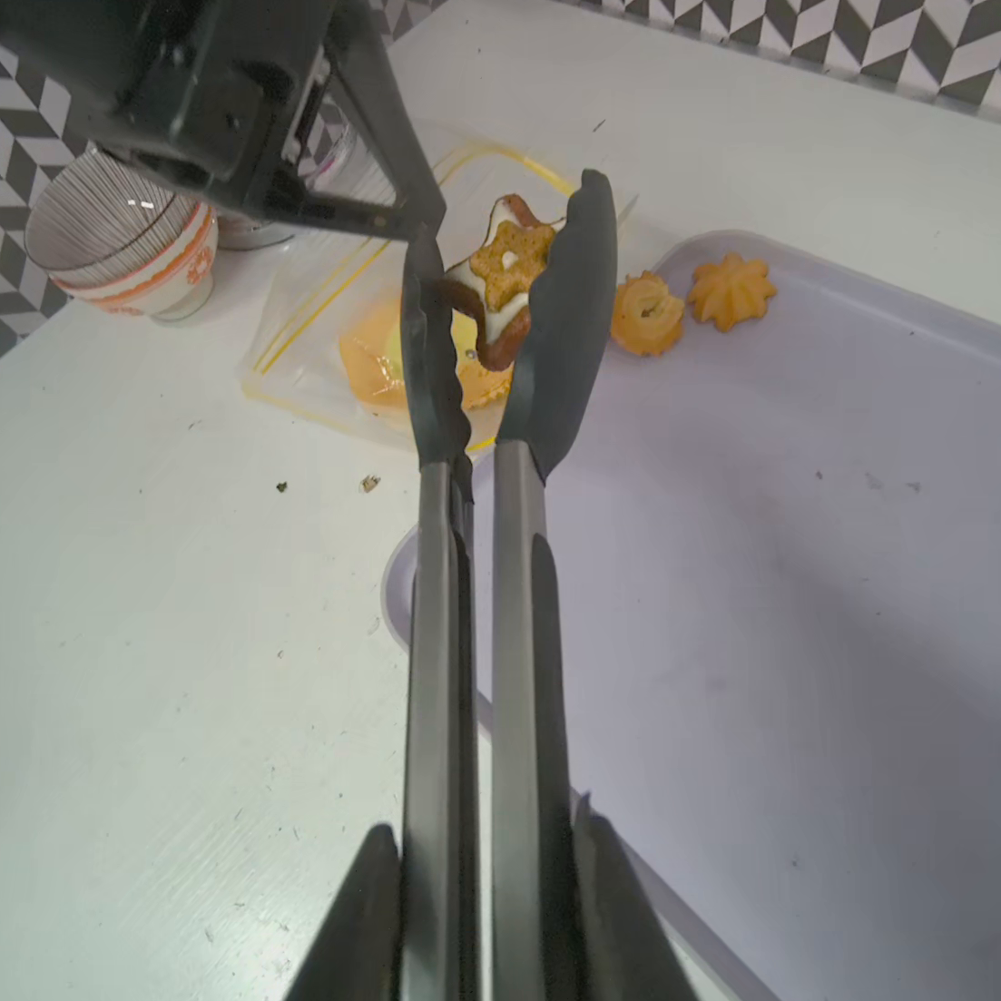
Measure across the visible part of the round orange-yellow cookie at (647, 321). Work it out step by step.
True size ≈ 4.1 cm
Endpoints: (643, 354), (654, 275)
Size in the image = √((654 − 643)² + (354 − 275)²) = 80 px
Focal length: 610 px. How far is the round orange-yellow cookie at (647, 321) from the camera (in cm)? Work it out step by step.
Depth = focal length × true size ÷ size in the image = 610 × 4.1 ÷ 80 = 31.3 cm
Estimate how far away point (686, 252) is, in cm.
35.4
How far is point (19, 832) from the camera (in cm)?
28.7
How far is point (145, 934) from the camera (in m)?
0.252
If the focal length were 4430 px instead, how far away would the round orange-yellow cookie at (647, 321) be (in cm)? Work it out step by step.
Depth = focal length × true size ÷ size in the image = 4430 × 4.1 ÷ 80 = 227.0 cm
